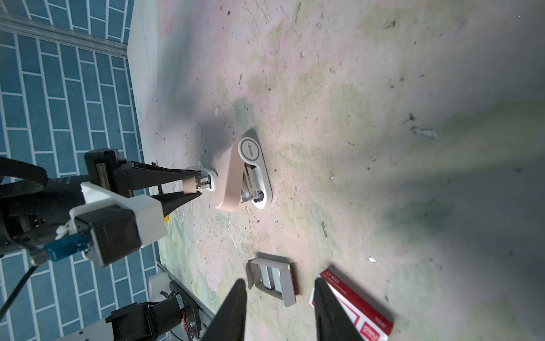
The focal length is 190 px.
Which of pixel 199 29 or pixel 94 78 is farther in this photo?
pixel 94 78

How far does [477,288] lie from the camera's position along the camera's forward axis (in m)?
0.091

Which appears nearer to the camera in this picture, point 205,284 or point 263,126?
point 263,126

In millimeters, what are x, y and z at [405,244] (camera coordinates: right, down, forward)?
(74, 36, 111)

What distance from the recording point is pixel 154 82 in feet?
1.480

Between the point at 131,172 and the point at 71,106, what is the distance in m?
0.689

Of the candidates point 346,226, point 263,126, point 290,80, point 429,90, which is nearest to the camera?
point 429,90

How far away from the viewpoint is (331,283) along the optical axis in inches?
5.49

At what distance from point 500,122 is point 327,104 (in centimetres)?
8.4

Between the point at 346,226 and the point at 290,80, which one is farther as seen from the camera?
the point at 290,80

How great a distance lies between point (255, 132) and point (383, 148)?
0.124 m

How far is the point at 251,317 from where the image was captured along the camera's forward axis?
251 millimetres

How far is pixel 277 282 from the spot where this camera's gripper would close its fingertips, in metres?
0.107

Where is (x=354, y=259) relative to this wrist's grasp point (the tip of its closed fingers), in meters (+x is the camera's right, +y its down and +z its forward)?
(0.056, 0.003, 0.041)

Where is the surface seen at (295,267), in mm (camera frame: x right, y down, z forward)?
(17, 78, 180)

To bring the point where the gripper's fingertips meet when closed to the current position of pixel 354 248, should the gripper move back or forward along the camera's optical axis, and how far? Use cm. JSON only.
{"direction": "forward", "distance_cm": 4.0}

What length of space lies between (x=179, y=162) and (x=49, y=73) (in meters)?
0.588

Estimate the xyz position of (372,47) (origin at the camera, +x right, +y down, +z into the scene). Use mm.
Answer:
(55, -71, 112)

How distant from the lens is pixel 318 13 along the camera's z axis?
134 millimetres

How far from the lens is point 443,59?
0.091 m

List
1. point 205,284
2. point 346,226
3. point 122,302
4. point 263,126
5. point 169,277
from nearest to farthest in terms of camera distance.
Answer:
point 346,226, point 263,126, point 205,284, point 169,277, point 122,302

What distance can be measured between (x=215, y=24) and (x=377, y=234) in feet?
0.892

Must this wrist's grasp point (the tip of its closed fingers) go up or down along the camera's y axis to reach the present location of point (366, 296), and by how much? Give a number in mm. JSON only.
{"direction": "down", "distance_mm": 26}

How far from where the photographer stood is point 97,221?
4.39 inches

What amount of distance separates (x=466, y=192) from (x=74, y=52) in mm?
992

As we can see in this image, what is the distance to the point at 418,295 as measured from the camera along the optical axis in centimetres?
10.9

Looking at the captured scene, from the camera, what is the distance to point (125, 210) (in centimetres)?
12.3
